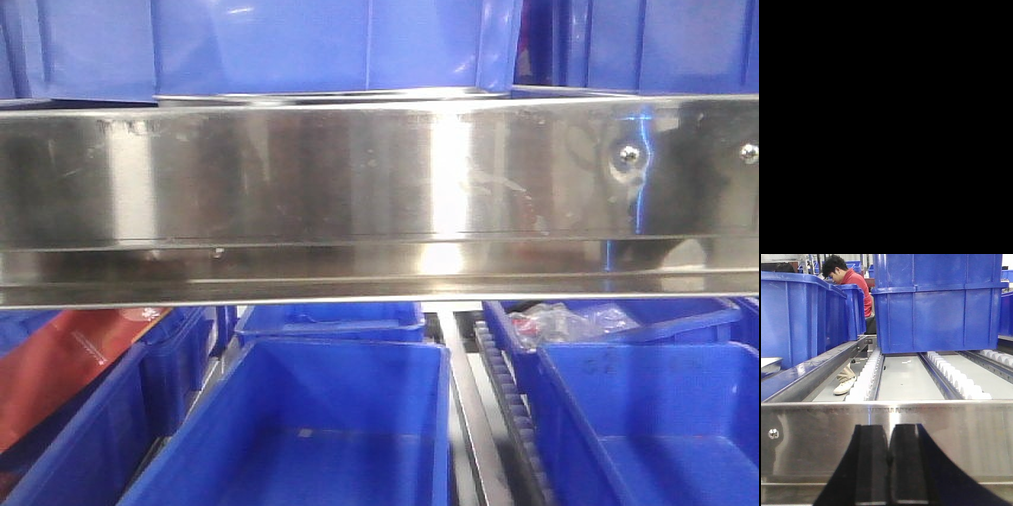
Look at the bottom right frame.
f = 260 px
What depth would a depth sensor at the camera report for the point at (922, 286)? 0.68 m.
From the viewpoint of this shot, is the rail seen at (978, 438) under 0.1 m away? No.
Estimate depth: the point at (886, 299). 0.70 m.
